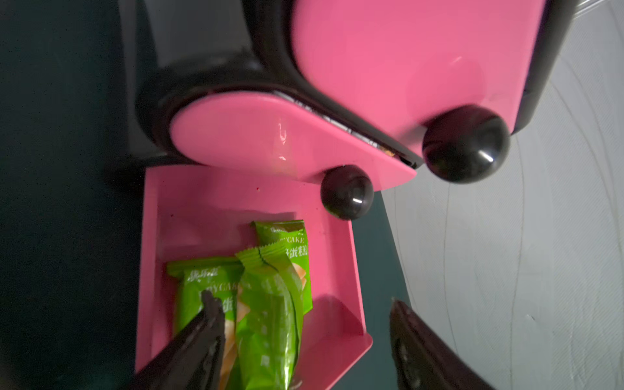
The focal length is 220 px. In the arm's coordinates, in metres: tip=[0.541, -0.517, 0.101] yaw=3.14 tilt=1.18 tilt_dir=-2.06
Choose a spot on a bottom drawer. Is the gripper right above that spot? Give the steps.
Bottom drawer: at (341, 270)
Going straight down, the gripper lands at: (271, 312)
Error right in the picture ≈ 0.105 m
Error up in the picture ≈ 0.033 m
Picture right, in the arm's axes = (cos(yaw), sin(yaw)) = (cos(3.14), sin(3.14)) = (-1.000, 0.002)
Picture up, in the arm's axes = (-sin(yaw), cos(yaw)) = (-0.002, -1.000)
Move = error right * picture right + error up * picture up = 0.105 * (-1.000, 0.002) + 0.033 * (-0.002, -1.000) = (-0.105, -0.033) m
New position = tip + move = (0.541, -0.517) + (-0.105, -0.033) = (0.436, -0.550) m
Distance to move = sqrt((-0.105)^2 + (-0.033)^2) = 0.110 m
Lined up (within 0.02 m)? 0.110 >= 0.02, so no
